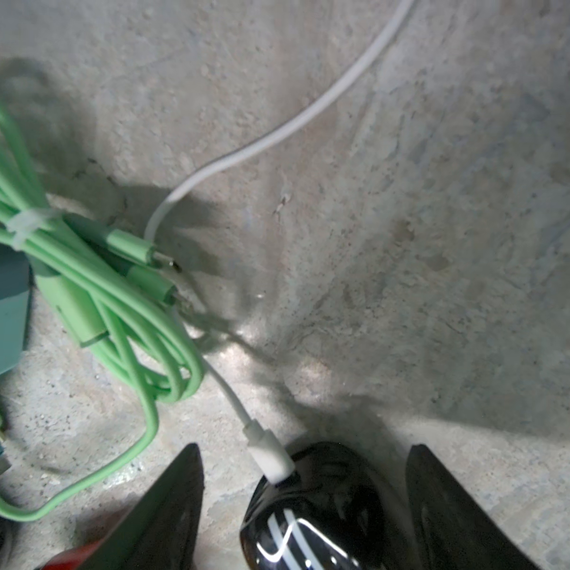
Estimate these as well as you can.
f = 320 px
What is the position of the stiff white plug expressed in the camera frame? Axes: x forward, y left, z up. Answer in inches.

[4.2, 0.4, -2.1]

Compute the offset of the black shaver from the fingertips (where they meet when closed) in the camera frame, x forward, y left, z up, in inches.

[0.0, -0.1, -0.6]

